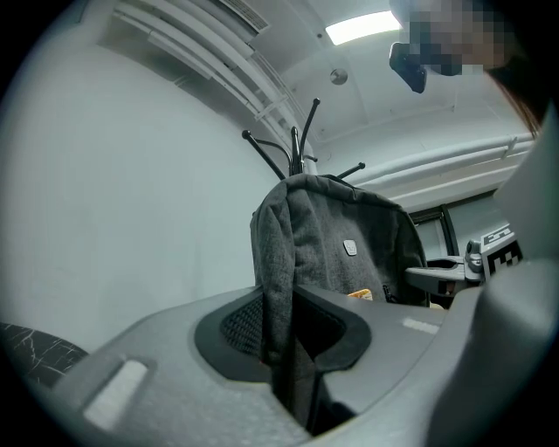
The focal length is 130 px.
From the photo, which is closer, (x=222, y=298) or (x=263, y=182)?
(x=222, y=298)

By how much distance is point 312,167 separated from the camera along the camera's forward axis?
4.971 feet

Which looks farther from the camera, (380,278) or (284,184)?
(380,278)

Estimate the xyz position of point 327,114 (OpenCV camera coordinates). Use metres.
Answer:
(0.730, -1.625, 1.599)

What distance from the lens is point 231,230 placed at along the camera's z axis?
97.3cm

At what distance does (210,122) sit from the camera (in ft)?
3.107

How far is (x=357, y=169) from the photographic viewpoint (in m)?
0.342

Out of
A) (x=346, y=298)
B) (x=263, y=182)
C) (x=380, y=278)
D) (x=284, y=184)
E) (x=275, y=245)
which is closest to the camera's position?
(x=346, y=298)

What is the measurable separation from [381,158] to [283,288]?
197.3 centimetres

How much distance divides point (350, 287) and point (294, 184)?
5.42 inches

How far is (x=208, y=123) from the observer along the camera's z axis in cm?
93.2

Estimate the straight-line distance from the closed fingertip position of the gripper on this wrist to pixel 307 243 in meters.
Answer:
0.041

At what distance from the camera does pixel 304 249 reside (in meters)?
0.123

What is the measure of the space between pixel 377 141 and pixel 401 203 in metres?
0.919

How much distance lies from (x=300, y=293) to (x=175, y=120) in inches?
50.10

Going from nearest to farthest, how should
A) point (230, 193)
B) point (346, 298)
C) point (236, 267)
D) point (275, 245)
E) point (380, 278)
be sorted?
point (346, 298), point (275, 245), point (380, 278), point (236, 267), point (230, 193)

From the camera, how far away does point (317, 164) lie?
1.828 m

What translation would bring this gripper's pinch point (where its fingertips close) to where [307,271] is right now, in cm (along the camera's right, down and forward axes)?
(1.8, -0.8, 0.6)

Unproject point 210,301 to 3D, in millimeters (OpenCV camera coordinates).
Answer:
(-44, 50, 70)

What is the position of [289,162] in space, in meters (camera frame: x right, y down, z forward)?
(0.032, -0.194, 0.408)

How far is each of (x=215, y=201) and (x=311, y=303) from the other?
987 millimetres

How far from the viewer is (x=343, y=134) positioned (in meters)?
1.772

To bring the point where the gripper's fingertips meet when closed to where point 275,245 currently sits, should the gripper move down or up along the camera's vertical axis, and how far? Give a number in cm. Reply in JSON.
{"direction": "up", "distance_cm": 3.4}

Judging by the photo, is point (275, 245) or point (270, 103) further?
point (270, 103)

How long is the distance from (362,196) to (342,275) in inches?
4.99

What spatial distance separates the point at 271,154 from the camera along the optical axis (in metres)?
1.691

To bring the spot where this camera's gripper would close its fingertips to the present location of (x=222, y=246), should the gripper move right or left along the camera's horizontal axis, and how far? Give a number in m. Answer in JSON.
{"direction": "left", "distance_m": 0.412}
